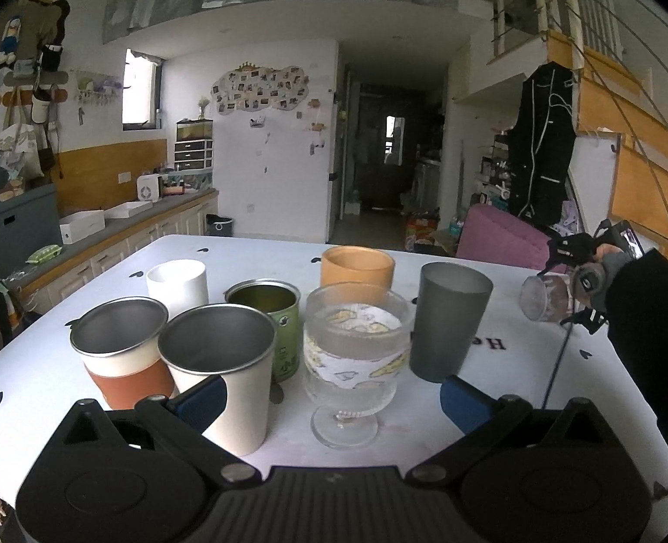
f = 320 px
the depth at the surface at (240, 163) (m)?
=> 2.84m
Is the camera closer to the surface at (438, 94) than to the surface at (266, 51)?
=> No
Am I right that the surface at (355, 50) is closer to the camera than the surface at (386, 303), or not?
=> No
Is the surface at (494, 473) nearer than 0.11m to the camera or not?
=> Yes
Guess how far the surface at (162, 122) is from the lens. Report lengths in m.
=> 2.71m
